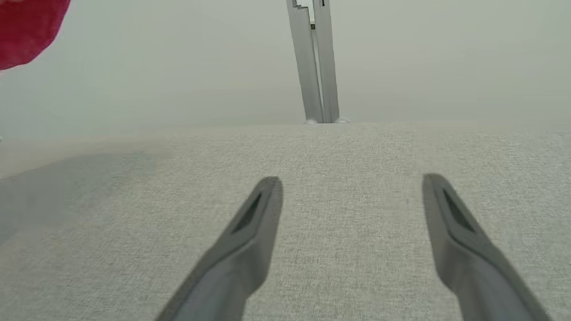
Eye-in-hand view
The point at x=510, y=300 — depth? Answer: 6.1 cm
Estimate how far from the lens the point at x=478, y=79 is. Answer: 63.4 cm
What distance is the point at x=461, y=287 from the camera at? Answer: 7.4 cm
hey which is further back, the point at x=152, y=130 or the point at x=551, y=170 Answer: the point at x=152, y=130
How far away does the point at x=553, y=49 sit from the point where this was shot? Answer: 57.0 cm
What's the range from the camera to the point at x=471, y=236? Answer: 7.6 cm
